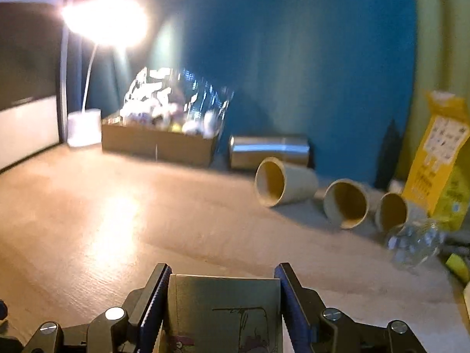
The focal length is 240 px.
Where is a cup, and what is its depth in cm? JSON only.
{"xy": [291, 180], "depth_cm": 33.2}
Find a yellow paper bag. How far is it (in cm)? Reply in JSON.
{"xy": [426, 183], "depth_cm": 32.7}
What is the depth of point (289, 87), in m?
0.468
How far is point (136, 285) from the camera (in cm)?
20.4
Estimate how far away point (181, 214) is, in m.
0.316
